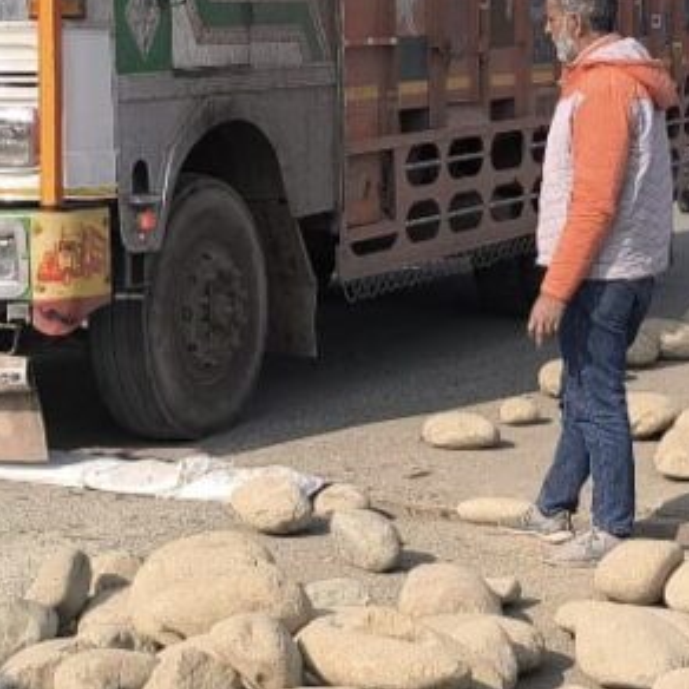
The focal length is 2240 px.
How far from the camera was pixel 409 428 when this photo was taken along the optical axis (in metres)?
9.91

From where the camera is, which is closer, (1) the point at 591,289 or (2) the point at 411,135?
(1) the point at 591,289

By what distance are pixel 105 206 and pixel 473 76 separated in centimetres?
327

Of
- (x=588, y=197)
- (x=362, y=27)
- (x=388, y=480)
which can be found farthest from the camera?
(x=362, y=27)

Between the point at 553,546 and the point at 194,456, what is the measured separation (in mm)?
1973

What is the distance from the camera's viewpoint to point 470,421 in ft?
30.7

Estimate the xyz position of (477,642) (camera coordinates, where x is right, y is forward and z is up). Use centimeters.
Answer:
(35, 595, -80)

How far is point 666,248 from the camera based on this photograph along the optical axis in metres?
7.31

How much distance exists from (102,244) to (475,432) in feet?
5.79

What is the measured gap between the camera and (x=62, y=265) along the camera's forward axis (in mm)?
8524

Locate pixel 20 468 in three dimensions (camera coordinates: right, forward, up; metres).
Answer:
(-1.26, 8.82, -0.48)

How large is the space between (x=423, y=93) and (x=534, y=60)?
1.38m

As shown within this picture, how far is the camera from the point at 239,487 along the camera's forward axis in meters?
8.00

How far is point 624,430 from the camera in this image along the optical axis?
7.31 metres

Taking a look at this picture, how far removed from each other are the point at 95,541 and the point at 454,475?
1.71 meters

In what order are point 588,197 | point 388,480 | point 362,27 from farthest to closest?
point 362,27, point 388,480, point 588,197

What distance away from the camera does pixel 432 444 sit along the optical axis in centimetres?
942

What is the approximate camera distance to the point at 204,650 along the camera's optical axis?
5614 millimetres

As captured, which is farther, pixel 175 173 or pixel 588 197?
pixel 175 173

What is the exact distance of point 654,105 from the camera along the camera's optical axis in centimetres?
723

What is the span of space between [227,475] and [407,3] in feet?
10.2

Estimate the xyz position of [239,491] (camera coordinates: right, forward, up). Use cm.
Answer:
(-37, 791, -52)
